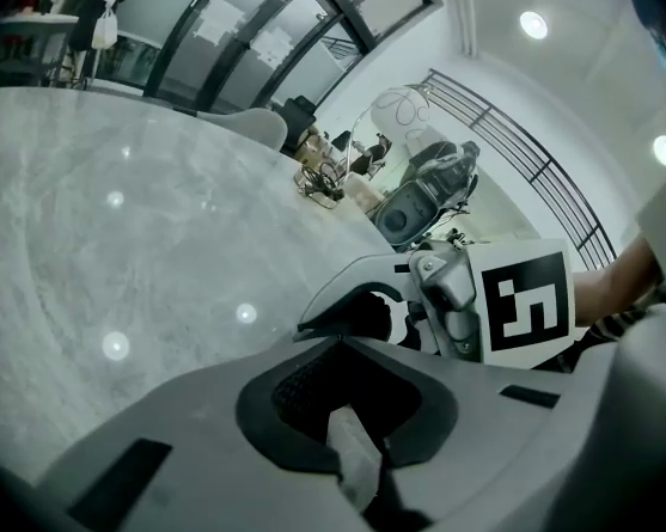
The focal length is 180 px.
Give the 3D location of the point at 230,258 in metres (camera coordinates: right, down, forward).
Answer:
(-0.108, -0.006, 0.176)

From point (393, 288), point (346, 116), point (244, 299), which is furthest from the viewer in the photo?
point (346, 116)

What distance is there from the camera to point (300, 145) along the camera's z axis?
2.101m

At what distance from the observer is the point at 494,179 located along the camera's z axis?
213.4 centimetres

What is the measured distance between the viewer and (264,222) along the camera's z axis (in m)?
0.250

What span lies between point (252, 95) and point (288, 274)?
127.07 inches

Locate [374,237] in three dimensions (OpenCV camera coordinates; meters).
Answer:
(0.144, -0.098, 0.606)

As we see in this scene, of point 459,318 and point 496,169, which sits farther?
point 496,169

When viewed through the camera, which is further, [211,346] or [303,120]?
[303,120]

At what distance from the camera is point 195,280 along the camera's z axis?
138 mm

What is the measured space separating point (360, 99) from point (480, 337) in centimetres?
386.3

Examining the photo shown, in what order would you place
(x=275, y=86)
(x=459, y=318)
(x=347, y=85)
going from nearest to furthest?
1. (x=459, y=318)
2. (x=275, y=86)
3. (x=347, y=85)

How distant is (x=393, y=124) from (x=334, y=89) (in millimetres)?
3395

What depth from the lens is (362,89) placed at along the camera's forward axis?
2.279m

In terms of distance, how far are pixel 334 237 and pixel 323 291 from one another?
0.798 feet

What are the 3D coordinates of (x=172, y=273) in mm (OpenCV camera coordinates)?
(-135, 9, 125)

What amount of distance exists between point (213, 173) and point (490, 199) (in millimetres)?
4008

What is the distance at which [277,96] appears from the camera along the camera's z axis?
2078 mm

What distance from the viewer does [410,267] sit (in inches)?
4.96

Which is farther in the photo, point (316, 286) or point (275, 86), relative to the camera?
point (275, 86)

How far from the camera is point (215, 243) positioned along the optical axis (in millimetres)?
173

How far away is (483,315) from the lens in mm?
87

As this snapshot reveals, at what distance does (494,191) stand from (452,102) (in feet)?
6.433
